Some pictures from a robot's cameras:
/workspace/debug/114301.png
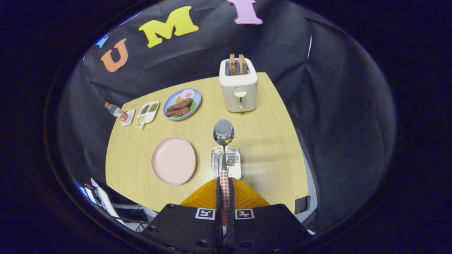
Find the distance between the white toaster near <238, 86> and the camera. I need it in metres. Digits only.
0.315
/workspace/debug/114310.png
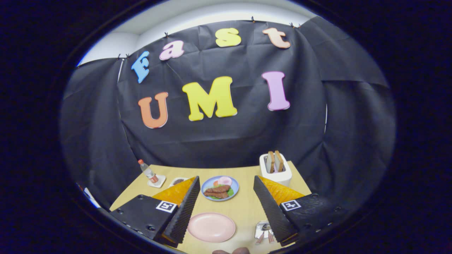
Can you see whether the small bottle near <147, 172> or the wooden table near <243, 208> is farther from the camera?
small bottle
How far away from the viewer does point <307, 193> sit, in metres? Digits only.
0.359
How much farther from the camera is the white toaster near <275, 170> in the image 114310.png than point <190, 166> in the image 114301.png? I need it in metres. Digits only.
0.098
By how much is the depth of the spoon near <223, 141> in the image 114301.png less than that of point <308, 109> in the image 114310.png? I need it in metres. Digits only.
0.519
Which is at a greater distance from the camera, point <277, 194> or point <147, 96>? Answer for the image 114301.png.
point <147, 96>
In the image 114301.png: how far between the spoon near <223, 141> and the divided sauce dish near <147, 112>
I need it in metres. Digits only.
0.562
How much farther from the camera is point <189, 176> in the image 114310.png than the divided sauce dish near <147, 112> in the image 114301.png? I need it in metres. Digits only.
0.153
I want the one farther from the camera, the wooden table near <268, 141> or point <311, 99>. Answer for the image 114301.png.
point <311, 99>
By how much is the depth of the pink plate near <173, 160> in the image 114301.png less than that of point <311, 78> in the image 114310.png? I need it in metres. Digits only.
0.228
